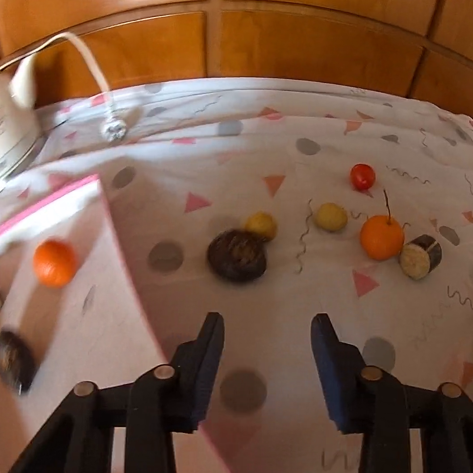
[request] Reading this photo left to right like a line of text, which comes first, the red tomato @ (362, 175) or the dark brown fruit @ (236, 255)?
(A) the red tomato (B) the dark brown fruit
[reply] B
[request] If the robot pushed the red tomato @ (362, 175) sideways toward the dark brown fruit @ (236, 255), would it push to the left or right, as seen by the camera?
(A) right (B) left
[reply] B
